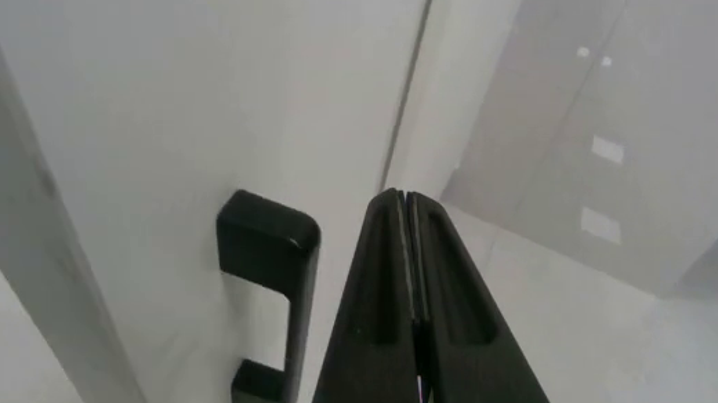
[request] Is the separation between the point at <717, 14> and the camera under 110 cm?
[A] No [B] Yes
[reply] B
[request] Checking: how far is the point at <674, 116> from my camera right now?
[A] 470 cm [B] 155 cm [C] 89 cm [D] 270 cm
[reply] C
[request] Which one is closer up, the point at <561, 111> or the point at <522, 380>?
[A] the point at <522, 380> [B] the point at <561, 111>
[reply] A
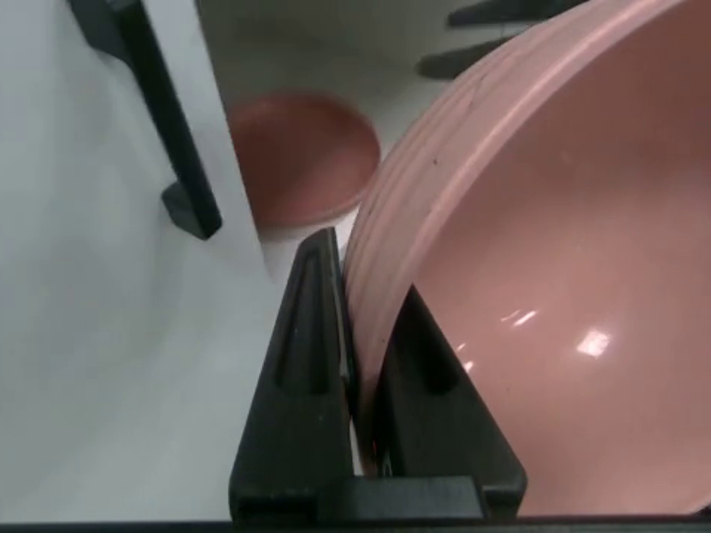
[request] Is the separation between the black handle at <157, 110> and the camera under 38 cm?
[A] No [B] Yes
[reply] B
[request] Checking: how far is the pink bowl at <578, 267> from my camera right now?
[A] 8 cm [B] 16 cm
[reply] B
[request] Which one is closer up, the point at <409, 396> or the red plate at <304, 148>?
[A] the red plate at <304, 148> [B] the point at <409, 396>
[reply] B
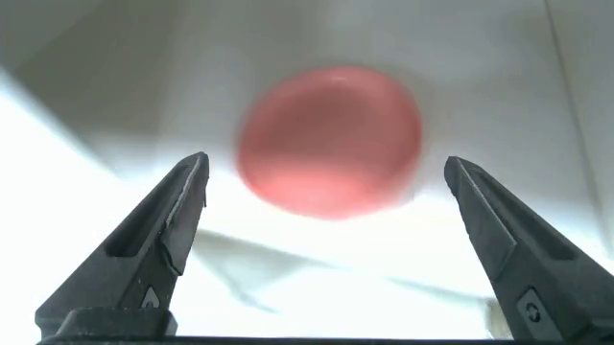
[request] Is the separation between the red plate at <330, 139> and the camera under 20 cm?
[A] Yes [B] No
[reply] B
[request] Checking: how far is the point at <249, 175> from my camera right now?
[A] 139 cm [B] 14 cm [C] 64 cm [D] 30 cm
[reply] D
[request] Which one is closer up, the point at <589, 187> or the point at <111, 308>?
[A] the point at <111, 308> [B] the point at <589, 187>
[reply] A
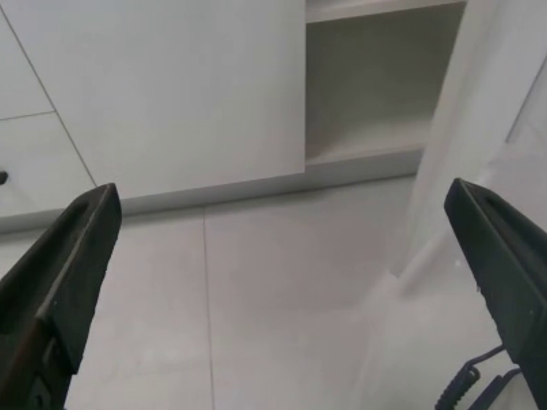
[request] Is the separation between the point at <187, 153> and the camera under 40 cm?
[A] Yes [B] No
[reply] B
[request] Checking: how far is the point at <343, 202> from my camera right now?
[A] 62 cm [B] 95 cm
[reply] B
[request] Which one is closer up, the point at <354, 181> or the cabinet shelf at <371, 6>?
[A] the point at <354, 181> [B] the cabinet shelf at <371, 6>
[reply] B
